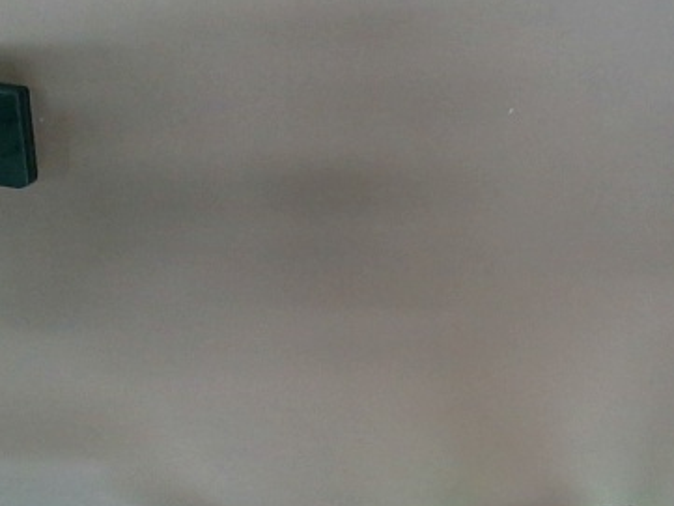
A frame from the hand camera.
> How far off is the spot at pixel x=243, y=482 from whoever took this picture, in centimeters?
75.5 cm.
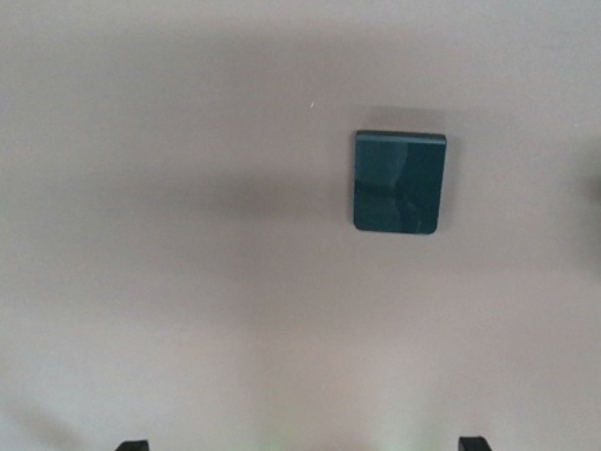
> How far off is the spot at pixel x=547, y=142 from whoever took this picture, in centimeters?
39.5 cm.
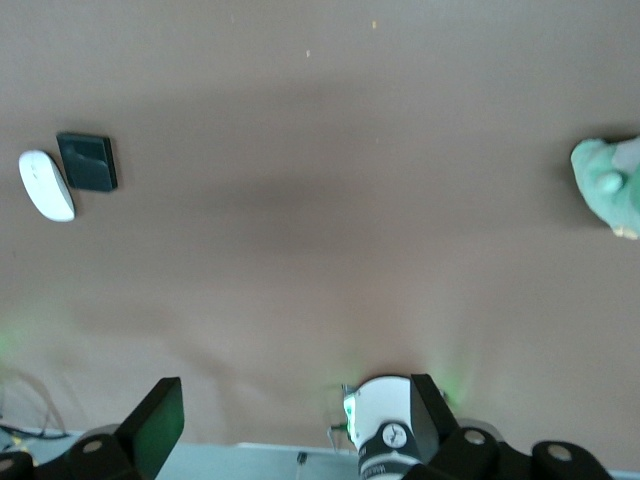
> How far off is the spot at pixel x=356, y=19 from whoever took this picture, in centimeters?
44.2 cm.
